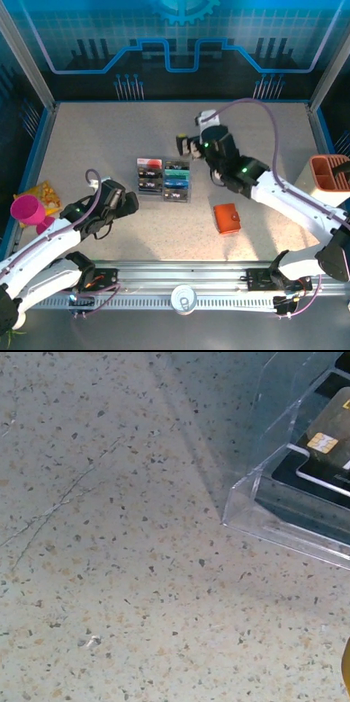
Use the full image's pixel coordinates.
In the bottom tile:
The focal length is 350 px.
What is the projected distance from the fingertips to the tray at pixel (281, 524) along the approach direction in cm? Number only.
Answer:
12
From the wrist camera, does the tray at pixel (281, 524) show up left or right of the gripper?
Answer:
right
